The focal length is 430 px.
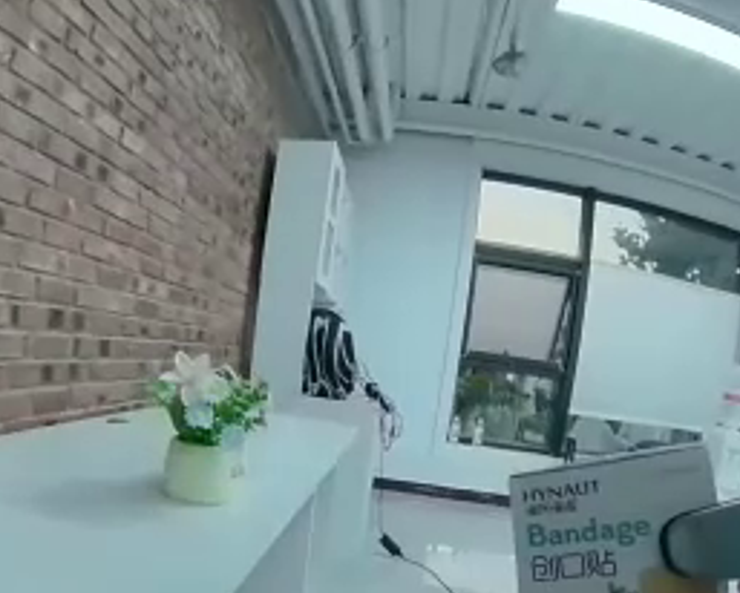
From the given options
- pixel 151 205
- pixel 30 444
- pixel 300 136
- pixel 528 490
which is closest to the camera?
pixel 528 490

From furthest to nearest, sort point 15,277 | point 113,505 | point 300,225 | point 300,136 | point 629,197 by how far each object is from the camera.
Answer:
1. point 629,197
2. point 300,136
3. point 300,225
4. point 15,277
5. point 113,505

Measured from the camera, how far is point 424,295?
10.161 feet

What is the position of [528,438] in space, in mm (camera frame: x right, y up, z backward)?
(1232, -1035, -3124)

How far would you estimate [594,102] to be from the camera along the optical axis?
2.897m

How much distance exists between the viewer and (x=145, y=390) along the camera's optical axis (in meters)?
1.142

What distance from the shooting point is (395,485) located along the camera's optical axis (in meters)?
2.856

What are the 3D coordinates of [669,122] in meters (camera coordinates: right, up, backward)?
(2.055, 1.332, -2.854)

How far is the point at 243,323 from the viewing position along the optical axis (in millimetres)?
1888

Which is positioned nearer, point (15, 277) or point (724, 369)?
point (15, 277)

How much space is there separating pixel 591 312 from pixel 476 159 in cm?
140.8

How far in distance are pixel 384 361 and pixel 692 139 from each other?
280.7 centimetres

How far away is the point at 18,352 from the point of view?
0.699m

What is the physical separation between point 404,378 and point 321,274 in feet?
4.290

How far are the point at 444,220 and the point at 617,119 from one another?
144.9 cm

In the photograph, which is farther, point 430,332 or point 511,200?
point 511,200

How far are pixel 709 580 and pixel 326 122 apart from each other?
3.202 m

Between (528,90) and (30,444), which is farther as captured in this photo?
(528,90)

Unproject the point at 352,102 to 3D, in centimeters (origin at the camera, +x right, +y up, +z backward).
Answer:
(-9.2, 115.4, -264.2)

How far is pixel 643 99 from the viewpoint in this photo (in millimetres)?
2712

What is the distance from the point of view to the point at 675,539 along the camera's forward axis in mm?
132

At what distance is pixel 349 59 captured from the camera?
7.420ft

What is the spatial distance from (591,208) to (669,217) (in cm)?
70.8
